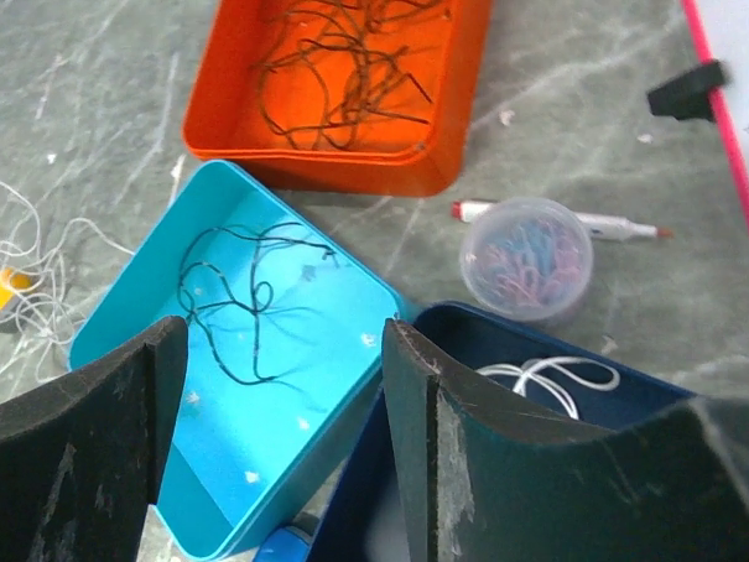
Does the teal bin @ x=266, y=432 lie closer than 0.1 m to the tips of the claw?
Answer: No
how far left or right do the fingers have to go to be in line with the marker
Use metres. Use signs: + is left.
Answer: -0.165
Ignoring left-right and up-down, how far ahead of the fingers along the tool axis is the marker? Use metres.
Answer: 0.115
